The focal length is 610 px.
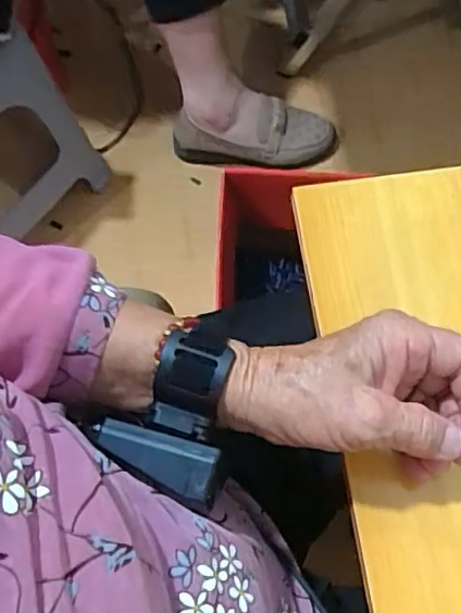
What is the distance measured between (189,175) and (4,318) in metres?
0.77

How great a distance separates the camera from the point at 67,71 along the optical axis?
46.15 inches

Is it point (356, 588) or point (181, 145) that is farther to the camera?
point (181, 145)

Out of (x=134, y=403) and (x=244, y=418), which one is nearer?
(x=244, y=418)

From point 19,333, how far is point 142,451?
87mm

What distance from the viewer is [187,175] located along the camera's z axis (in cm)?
105.1

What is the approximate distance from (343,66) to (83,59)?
0.45m

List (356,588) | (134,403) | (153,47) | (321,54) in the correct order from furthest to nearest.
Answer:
(321,54)
(153,47)
(356,588)
(134,403)

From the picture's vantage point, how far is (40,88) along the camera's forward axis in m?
0.83

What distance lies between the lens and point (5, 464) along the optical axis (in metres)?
0.25

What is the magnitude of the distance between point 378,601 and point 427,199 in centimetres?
25.8

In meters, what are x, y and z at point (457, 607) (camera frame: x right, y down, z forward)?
(0.129, 0.171, 0.321)

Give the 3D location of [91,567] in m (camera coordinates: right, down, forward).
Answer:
(-0.060, 0.112, 0.250)

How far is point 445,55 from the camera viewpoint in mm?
1142

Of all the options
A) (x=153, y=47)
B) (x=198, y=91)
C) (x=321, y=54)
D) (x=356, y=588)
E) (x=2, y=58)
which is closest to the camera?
(x=356, y=588)

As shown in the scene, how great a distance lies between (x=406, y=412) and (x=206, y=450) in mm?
104

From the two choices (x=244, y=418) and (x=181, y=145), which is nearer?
(x=244, y=418)

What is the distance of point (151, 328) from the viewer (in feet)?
1.07

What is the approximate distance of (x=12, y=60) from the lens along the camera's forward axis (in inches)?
31.20

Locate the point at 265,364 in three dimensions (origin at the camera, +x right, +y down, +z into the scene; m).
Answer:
(0.018, 0.031, 0.315)

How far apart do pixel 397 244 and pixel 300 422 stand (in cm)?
16.7

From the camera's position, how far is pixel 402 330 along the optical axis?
12.13 inches

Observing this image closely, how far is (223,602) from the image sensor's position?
29.5cm
